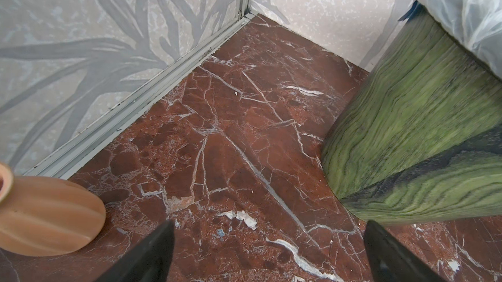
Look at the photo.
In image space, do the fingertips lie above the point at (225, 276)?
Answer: yes
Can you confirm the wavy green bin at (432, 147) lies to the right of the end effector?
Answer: yes
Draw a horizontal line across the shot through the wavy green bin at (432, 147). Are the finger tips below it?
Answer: yes
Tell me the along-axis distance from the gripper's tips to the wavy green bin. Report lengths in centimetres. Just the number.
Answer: 7.9
